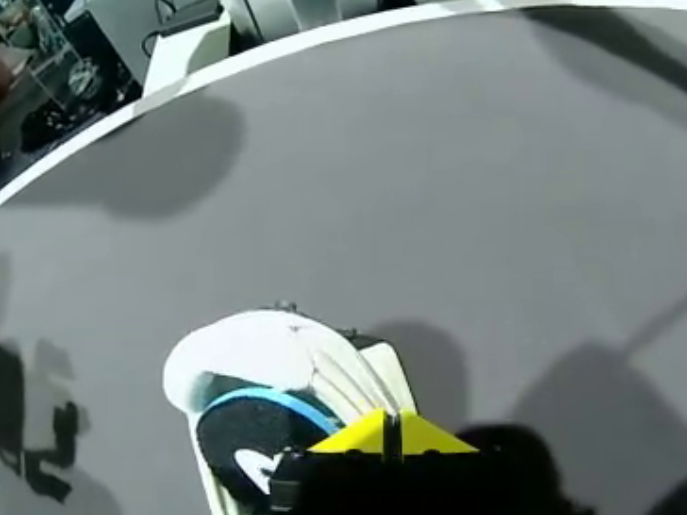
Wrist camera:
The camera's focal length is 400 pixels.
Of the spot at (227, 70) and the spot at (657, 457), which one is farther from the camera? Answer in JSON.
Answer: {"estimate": "spot at (227, 70)"}
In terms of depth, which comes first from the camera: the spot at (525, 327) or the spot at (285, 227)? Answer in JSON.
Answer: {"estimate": "spot at (525, 327)"}
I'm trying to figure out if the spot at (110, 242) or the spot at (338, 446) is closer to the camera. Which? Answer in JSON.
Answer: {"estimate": "spot at (338, 446)"}
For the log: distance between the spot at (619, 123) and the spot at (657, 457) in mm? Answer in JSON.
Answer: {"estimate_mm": 249}
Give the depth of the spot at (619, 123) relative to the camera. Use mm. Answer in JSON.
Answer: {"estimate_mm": 248}
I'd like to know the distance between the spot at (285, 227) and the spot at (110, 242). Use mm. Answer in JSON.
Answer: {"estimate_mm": 167}
